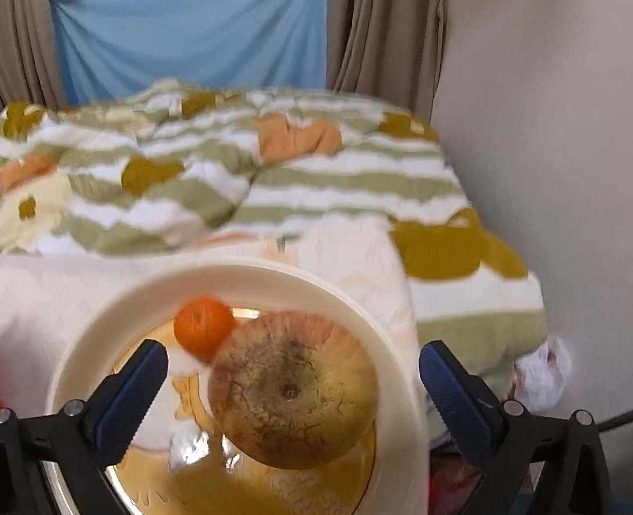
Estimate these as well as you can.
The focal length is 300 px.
Prompt: Can you tell how far the spot at pixel [402, 131] is from the camera?
Response: 31.5 inches.

Prompt: Find the distance between the spot at pixel [307, 149] and the camera.
Response: 27.1 inches.

Prompt: Please report the distance between the lens and the spot at pixel [104, 284].
Response: 7.8 inches.

Prompt: I'd like the distance from the camera to the spot at pixel [509, 55].
Response: 20.7 inches.

Prompt: How far is it from the spot at pixel [509, 55] over to the spot at pixel [104, 284]?
Response: 37.2 inches.

Prompt: I need to know: is the spot at pixel [435, 57] nearer the camera than the spot at pixel [94, 285] is? Return a boolean.
Response: False

Prompt: Find the depth of the spot at pixel [387, 79].
Response: 42.2 inches.

